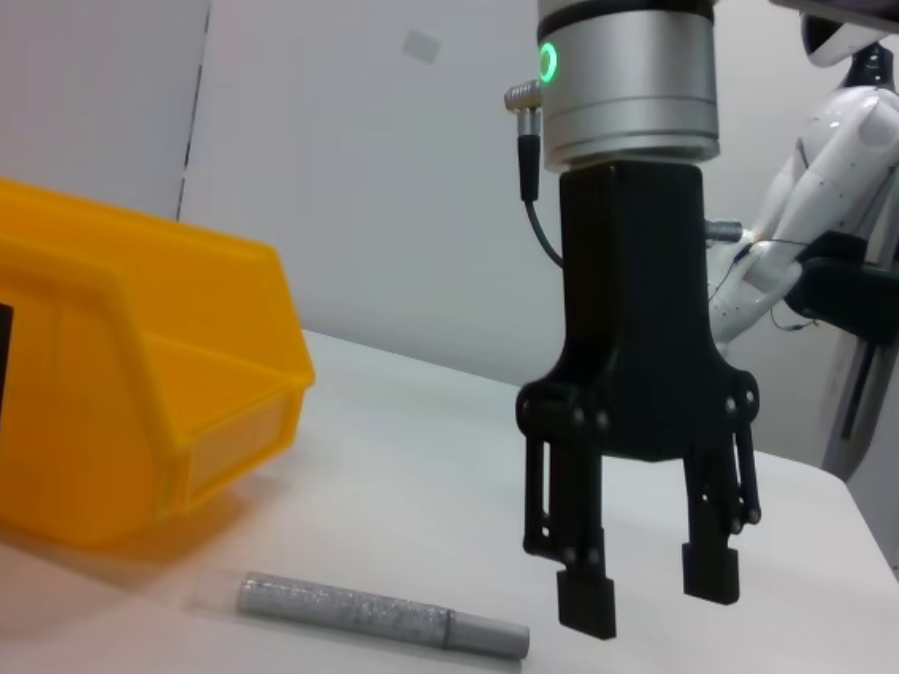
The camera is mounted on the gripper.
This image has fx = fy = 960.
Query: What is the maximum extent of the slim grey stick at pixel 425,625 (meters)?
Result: Roughly 0.113 meters
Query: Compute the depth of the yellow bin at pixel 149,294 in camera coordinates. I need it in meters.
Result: Roughly 0.502 meters
